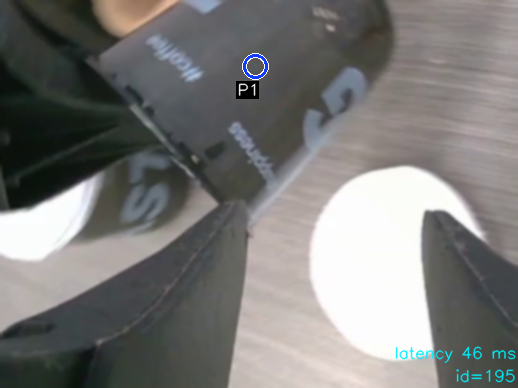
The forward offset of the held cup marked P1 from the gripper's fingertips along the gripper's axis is 5.9 centimeters.
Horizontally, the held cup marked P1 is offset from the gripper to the left.
